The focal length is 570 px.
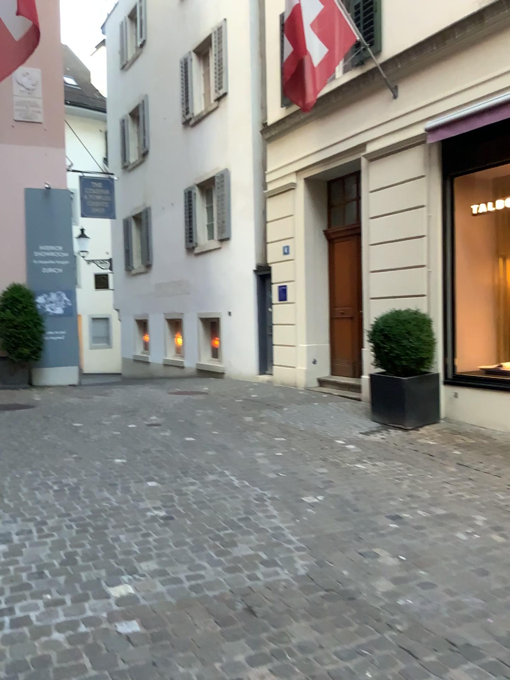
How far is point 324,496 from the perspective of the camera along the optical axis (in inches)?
164

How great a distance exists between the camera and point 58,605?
8.11 ft

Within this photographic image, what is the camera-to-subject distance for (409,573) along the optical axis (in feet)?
9.69

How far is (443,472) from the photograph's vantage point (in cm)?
493

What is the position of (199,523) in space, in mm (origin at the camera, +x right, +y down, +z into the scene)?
(-340, 1186, 3521)

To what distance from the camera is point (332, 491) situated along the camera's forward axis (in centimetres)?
429

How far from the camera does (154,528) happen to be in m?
3.39

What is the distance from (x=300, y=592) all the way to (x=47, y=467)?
2.70 meters

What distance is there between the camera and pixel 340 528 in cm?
355

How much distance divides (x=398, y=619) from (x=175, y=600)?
1001mm

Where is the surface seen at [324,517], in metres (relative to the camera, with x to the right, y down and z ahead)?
(0.46, 1.22, 3.72)

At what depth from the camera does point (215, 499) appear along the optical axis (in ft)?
13.1

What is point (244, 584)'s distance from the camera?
2.76 m

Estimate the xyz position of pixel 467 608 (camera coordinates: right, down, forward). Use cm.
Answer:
(99, 128, 263)
